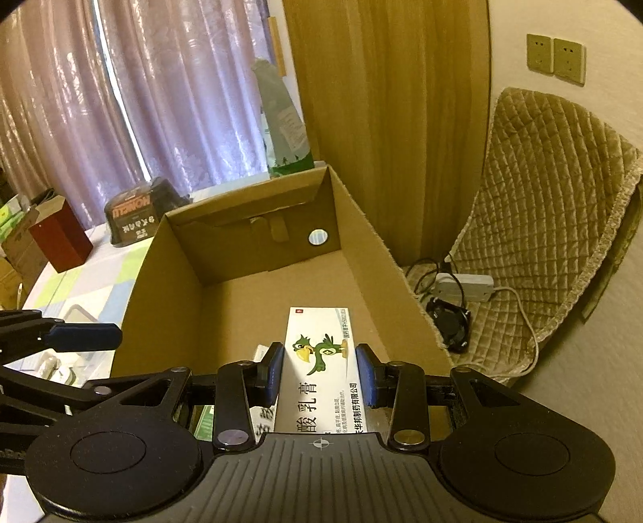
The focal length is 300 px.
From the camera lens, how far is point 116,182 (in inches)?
52.93

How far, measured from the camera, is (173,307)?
29.8cm

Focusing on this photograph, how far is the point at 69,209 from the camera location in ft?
1.605

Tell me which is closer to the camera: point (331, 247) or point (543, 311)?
point (331, 247)

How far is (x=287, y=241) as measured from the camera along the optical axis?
391 mm

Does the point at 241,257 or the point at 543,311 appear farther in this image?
the point at 543,311

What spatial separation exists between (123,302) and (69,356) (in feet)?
0.456

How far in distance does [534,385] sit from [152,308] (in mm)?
928

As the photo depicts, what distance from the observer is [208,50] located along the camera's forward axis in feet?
3.360

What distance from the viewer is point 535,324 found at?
0.522 meters

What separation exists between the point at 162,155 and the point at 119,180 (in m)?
0.303

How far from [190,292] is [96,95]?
4.872 feet

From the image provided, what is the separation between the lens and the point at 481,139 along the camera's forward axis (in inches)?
27.00

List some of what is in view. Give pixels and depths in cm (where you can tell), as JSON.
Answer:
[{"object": "quilted chair", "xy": [543, 209], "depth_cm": 47.2}, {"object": "green bird", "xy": [321, 351]}, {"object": "power strip", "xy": [464, 286], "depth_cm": 67.9}, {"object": "red box", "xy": [60, 237]}]

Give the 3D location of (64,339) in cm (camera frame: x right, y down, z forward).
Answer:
(-16.0, 3.8, 13.5)

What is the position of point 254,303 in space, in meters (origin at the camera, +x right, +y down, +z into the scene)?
(-0.083, 0.031, 0.377)

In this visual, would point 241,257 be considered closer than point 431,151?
Yes

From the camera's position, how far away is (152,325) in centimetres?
24.6
